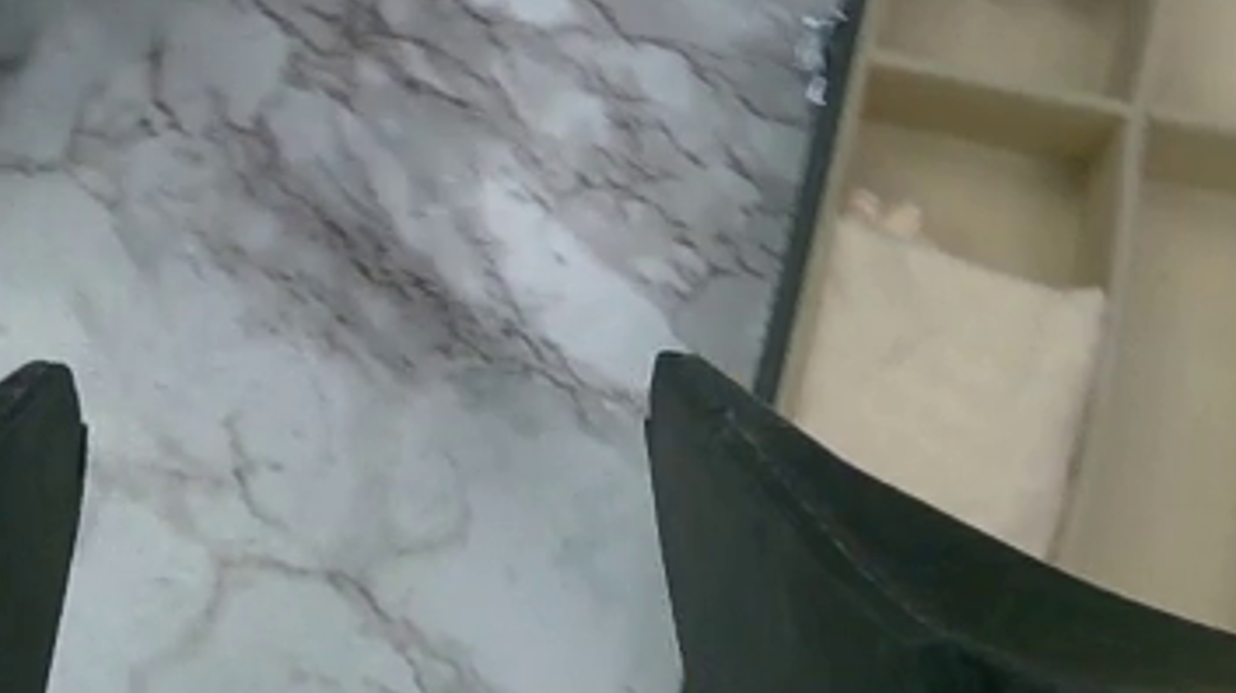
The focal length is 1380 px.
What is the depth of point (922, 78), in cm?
30.9
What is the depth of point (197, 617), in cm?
36.1
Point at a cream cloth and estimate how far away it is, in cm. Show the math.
Pixel: (947, 379)
Opposite edges: (818, 315), (1079, 428)
Span in the image = sqrt((1079 - 818)^2 + (428 - 315)^2) = 284 px
Physical span ≈ 5.6 cm
Distance from the camera = focal length * physical span / span in the image = 1380 * 5.6 / 284 = 27.2 cm
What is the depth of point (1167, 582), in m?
0.312
